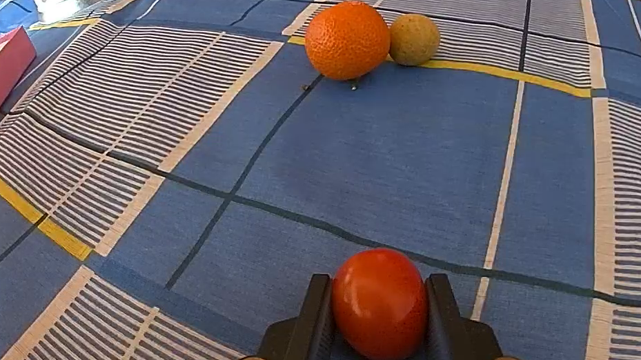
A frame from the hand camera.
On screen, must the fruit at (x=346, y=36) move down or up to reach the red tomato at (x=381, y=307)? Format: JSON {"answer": "down"}
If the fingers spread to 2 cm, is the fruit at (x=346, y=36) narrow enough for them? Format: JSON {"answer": false}
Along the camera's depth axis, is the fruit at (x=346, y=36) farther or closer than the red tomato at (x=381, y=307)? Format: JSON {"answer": "farther"}
